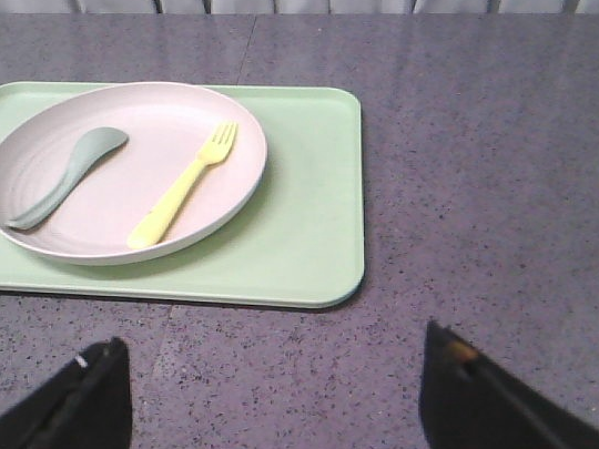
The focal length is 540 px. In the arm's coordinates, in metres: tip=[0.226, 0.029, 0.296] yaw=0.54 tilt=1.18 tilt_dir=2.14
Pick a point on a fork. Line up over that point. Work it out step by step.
Fork: pixel (150, 230)
Going straight down, the gripper lands: below the image
Offset right in the image ≈ -0.101 m
Offset up in the image ≈ 0.231 m
Image right, in the arm's axes = (cos(yaw), sin(yaw)) = (cos(0.54), sin(0.54)) = (0.858, 0.514)
Image up, in the arm's axes = (-sin(yaw), cos(yaw)) = (-0.514, 0.858)
Move = offset right × image right + offset up × image up = -0.101 × (0.858, 0.514) + 0.231 × (-0.514, 0.858) = (-0.205, 0.146) m
Goal = tip + move = (0.226, 0.029) + (-0.205, 0.146) = (0.021, 0.175) m
Length of the move = √((-0.205)² + 0.146²) = 0.252 m
Lined up to begin with (within 0.02 m)? 0.252 ≥ 0.02, so no
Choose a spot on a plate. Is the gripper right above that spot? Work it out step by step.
Plate: pixel (168, 119)
Going straight down, the gripper lands: below the image
Offset right in the image ≈ -0.106 m
Offset up in the image ≈ 0.379 m
Image right, in the arm's axes = (cos(yaw), sin(yaw)) = (cos(0.54), sin(0.54)) = (0.858, 0.514)
Image up, in the arm's axes = (-sin(yaw), cos(yaw)) = (-0.514, 0.858)
Move = offset right × image right + offset up × image up = -0.106 × (0.858, 0.514) + 0.379 × (-0.514, 0.858) = (-0.286, 0.271) m
Goal = tip + move = (0.226, 0.029) + (-0.286, 0.271) = (-0.060, 0.300) m
Length of the move = √((-0.286)² + 0.271²) = 0.394 m
Lined up (within 0.02 m)? 0.394 ≥ 0.02, so no
